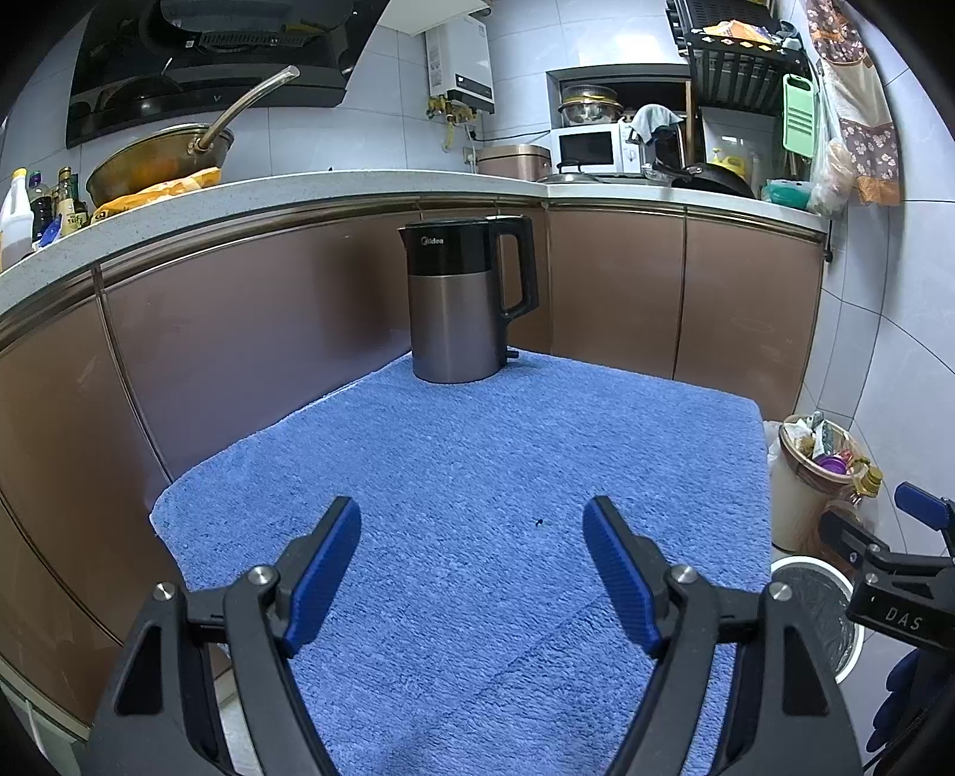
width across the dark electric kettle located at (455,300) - 19.2 centimetres
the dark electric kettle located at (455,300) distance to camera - 50.6 centimetres
